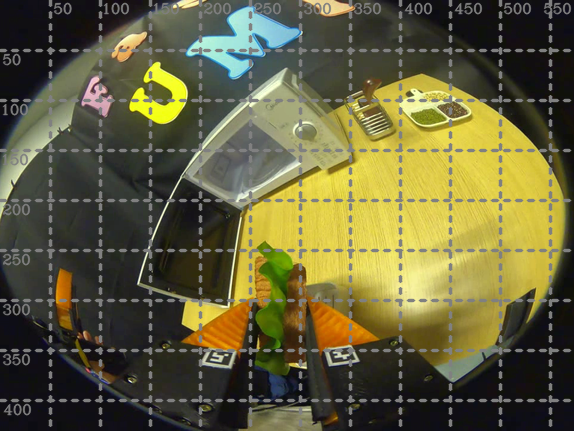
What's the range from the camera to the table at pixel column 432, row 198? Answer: 229 millimeters
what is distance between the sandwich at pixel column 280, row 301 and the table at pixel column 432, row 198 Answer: 270 millimeters
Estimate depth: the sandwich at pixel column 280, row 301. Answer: 114 millimeters
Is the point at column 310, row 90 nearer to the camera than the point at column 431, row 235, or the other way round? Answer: The point at column 431, row 235
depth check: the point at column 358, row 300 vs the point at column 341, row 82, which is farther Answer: The point at column 341, row 82
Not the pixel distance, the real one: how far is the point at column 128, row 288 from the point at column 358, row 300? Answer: 1298 millimeters
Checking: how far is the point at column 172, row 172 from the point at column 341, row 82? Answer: 915 millimeters
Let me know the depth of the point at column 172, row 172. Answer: 866 millimeters
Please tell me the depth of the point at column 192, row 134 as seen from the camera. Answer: 688 millimeters
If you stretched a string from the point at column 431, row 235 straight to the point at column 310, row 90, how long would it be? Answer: 427 millimeters
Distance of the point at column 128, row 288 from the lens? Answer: 813 millimeters
